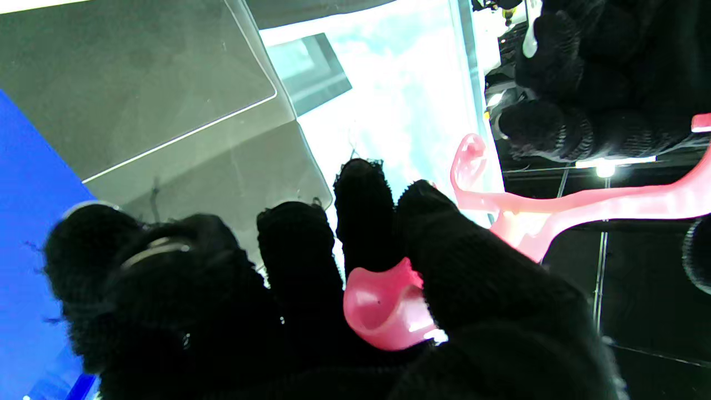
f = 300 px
Checking: how far is the surface at (313, 125) from my camera right now?
55.3 centimeters

Checking: how far is the surface at (687, 329) from my camera right now?
218.6 centimeters

Checking: how far is the surface at (662, 366) from my camera right now?
212.2 centimeters

Checking: how far is the surface at (80, 33) from my camera right now?
33.9 centimeters

Checking: how far is the surface at (113, 89) from my camera right now?
35.7 centimeters

Checking: how far is the surface at (421, 100) from my camera right now?
85.2 centimeters

Measure the surface at (113, 89) to the surface at (677, 338), straight line.
346.9 centimeters

